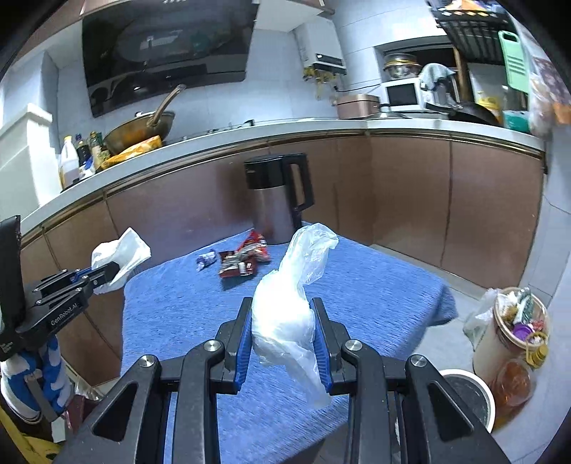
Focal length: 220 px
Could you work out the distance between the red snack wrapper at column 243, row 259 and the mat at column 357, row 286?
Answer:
approx. 25.8cm
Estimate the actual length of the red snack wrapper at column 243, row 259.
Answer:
approx. 8.3cm
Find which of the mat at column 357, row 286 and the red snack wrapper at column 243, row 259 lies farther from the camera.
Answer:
the red snack wrapper
